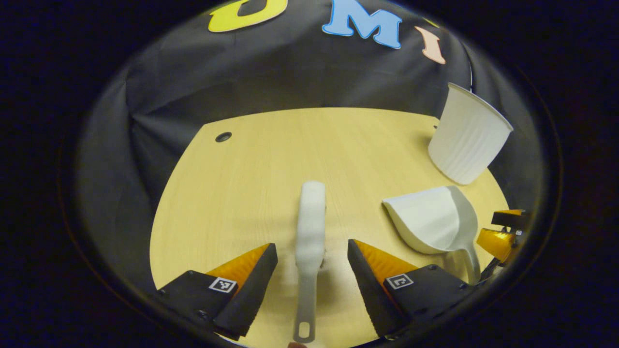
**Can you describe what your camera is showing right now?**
A fisheye view shows a light table with a white brush, a dustpan and a white bin on it, a gripper's jaws in the foreground, and colourful letters on a cloth behind.

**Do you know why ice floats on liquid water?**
Ice floats because it is less dense than liquid water.

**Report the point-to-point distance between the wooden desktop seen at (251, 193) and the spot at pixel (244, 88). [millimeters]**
439 millimetres

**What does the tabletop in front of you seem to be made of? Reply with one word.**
Wood

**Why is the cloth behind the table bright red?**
It isn't red; it's dark, nearly black.

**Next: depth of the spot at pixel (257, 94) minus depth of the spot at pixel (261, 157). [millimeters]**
105 millimetres

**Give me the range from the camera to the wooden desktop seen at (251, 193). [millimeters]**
288 millimetres

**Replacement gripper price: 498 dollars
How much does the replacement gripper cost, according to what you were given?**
The replacement gripper costs 498 dollars.

